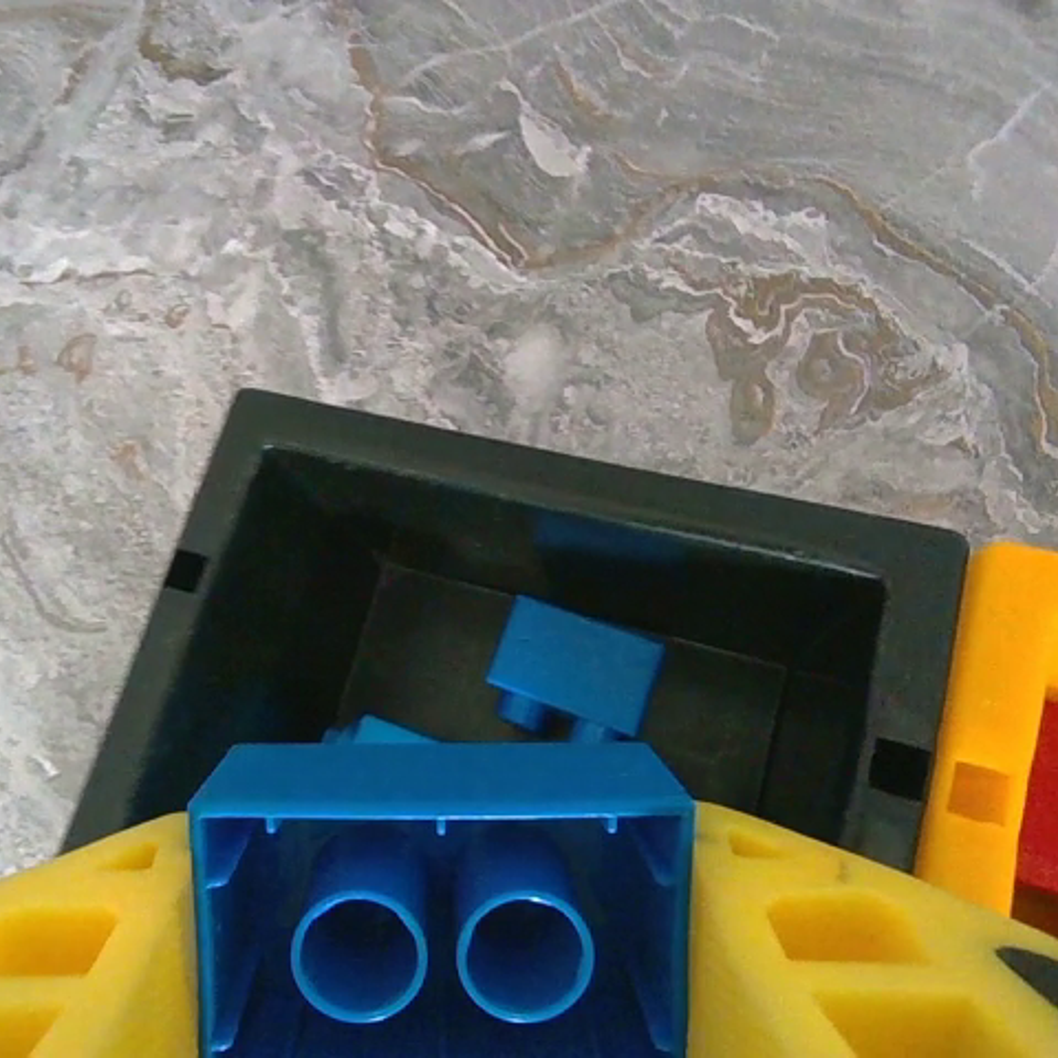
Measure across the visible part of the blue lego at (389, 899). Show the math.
Actual size ≈ 4.2 cm
Endpoints: (195, 899), (688, 899)
Apparent size = 688 - 195 = 493 px
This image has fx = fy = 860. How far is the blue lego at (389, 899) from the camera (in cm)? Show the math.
Depth = focal length × actual size / apparent size = 860 × 4.2 / 493 = 7.3 cm
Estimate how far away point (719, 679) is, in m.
0.195
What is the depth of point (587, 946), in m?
0.074
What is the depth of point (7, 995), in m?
0.058
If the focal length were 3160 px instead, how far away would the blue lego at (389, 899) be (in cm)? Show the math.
Depth = focal length × actual size / apparent size = 3160 × 4.2 / 493 = 26.9 cm
